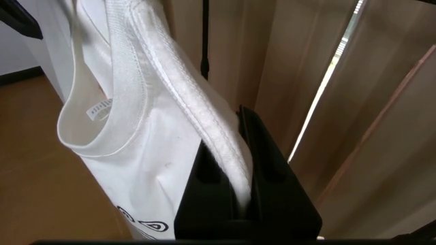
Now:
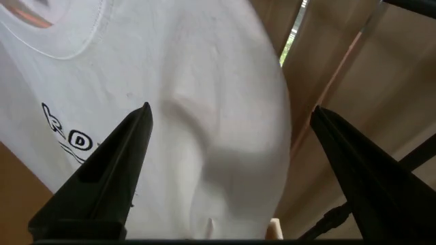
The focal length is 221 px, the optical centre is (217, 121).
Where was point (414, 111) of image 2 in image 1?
out of view
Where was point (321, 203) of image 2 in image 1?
[374, 226]
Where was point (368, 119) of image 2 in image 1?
[433, 135]
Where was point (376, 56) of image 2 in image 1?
out of view
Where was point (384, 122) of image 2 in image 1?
out of view
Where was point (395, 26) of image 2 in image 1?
out of view
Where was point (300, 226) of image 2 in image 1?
out of view
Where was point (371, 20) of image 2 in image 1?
out of view
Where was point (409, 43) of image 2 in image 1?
out of view
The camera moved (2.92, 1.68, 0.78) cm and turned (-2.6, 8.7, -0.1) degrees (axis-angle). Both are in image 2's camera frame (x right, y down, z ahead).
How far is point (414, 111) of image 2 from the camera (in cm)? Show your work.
Match in image 1: out of view, so can't triangulate
Depth by eye: about 50.5 cm
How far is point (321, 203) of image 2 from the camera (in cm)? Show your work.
Match in image 1: (374, 226)
Lens distortion: small
With the camera's turn undone = (374, 226) rotated by (2.6, -8.7, 0.1) degrees = (326, 206)
Parallax in x = 326 - 321 = 5 px, too small to triangulate
Depth by eye: about 85.8 cm
